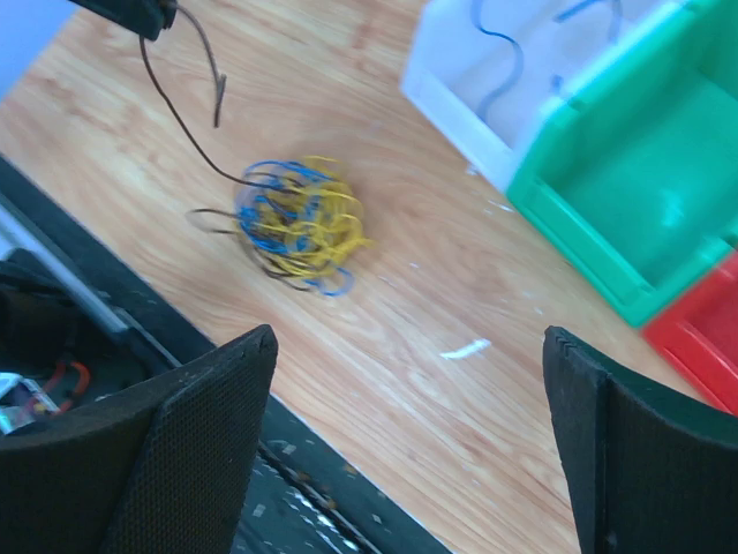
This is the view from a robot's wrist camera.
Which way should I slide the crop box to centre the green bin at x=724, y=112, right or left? Right.
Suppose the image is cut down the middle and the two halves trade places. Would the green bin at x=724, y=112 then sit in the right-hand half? No.
